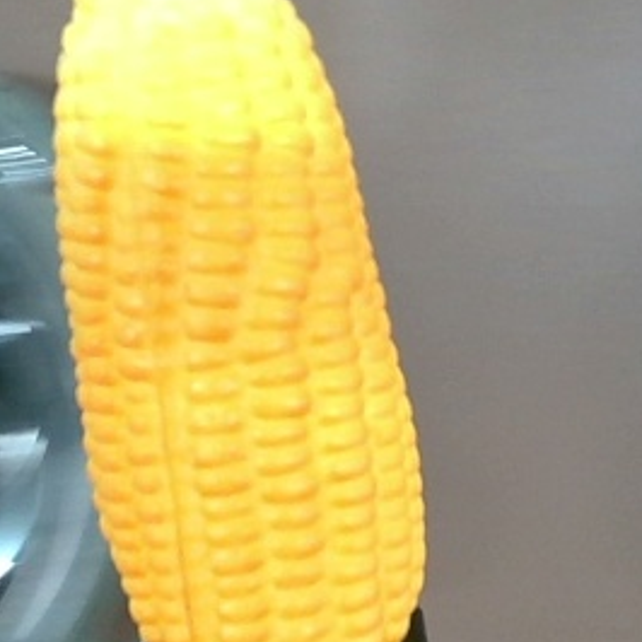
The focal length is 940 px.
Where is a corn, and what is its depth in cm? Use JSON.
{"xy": [240, 382], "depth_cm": 12.3}
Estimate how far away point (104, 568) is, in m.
0.343
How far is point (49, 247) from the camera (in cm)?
31.2
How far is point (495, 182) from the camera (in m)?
0.403
